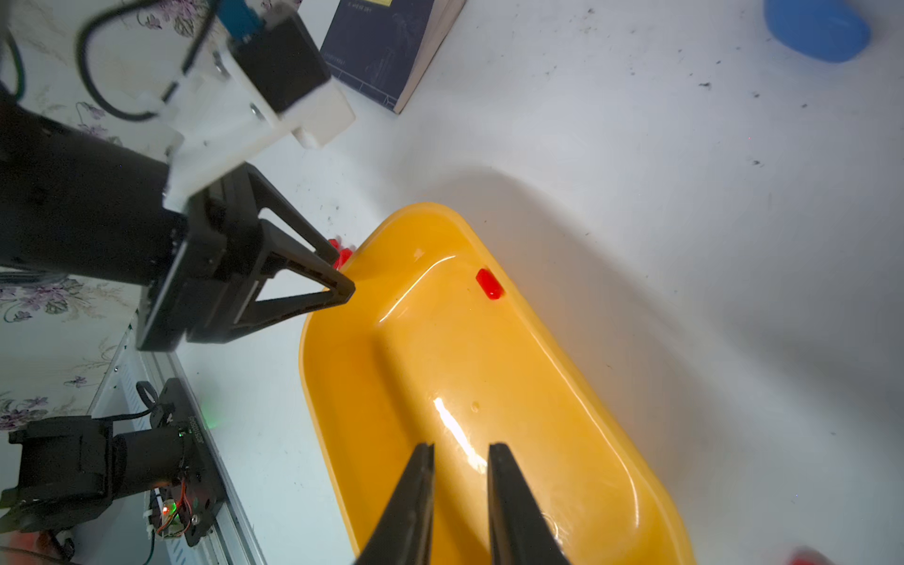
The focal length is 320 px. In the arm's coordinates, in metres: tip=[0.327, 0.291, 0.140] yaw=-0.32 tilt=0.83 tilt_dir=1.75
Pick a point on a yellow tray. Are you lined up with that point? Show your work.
Yellow tray: at (434, 363)
Spot straight below the gripper: (548, 410)
Offset right in the image ~ -0.086 m
Offset up in the image ~ 0.027 m
Image right, in the arm's axes = (cos(yaw), sin(yaw)) = (cos(-0.32), sin(-0.32)) = (0.949, -0.315)
Image up, in the arm's axes = (-sin(yaw), cos(yaw)) = (0.315, 0.949)
Move = offset right * image right + offset up * image up = -0.086 * (0.949, -0.315) + 0.027 * (0.315, 0.949) = (-0.073, 0.053) m
New position = tip + move = (0.327, 0.291) + (-0.073, 0.053) = (0.254, 0.344) m
Length of the move = sqrt((-0.073)**2 + 0.053**2) = 0.090 m
Lined up (within 0.02 m)? 0.090 >= 0.02, so no
